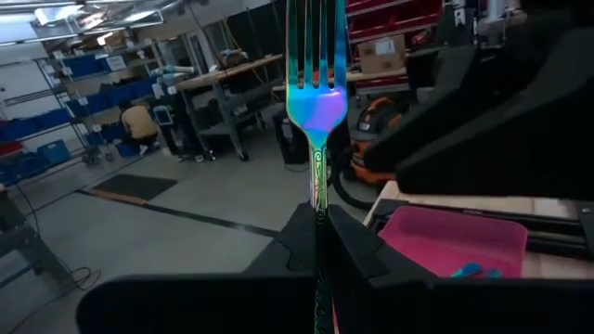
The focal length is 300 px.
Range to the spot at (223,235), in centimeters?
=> Roughly 223.4 centimeters
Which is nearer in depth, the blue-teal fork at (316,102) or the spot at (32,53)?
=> The blue-teal fork at (316,102)
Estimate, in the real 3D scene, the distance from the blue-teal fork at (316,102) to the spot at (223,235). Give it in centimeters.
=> Roughly 225.8 centimeters
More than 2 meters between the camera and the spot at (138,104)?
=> Yes
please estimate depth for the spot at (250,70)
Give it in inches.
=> Roughly 144.1 inches
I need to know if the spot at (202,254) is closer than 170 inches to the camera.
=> Yes
